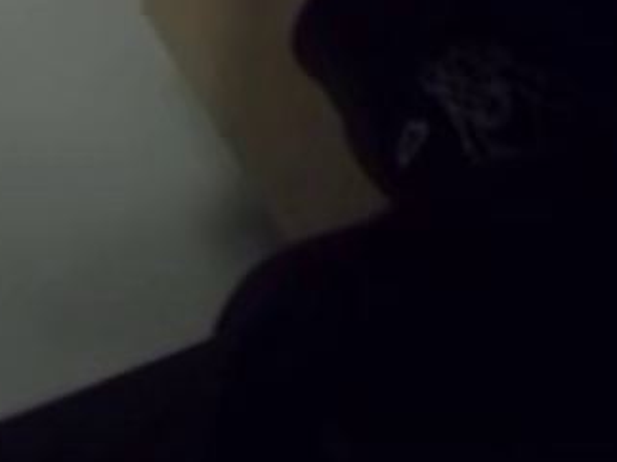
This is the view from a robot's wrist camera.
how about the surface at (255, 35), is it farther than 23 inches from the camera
no

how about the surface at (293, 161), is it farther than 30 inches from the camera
no

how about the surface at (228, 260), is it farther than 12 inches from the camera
yes

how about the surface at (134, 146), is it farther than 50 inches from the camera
no

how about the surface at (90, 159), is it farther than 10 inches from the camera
yes

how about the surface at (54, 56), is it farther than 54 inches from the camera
no

